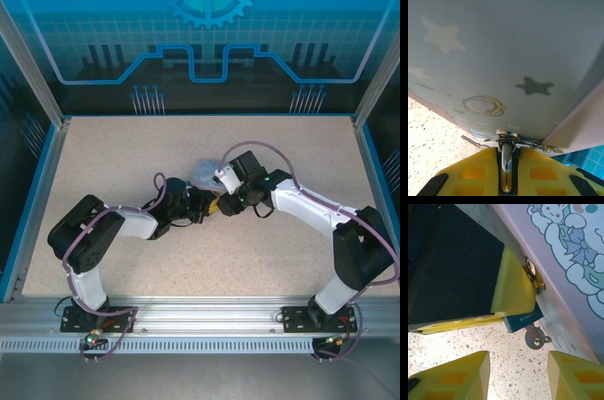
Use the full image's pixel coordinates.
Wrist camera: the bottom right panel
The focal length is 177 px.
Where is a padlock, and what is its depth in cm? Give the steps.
Location: (523, 318)
Opposite edges: (506, 326), (540, 309)
Apparent span = sqrt((540 - 506)**2 + (326 - 309)**2) = 38 px
True span ~ 2.4 cm
Distance from the camera = focal length * true span / apparent span = 177 * 2.4 / 38 = 11.2 cm
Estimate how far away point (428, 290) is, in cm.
6.8
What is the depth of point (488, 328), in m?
0.20
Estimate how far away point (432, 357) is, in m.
0.20
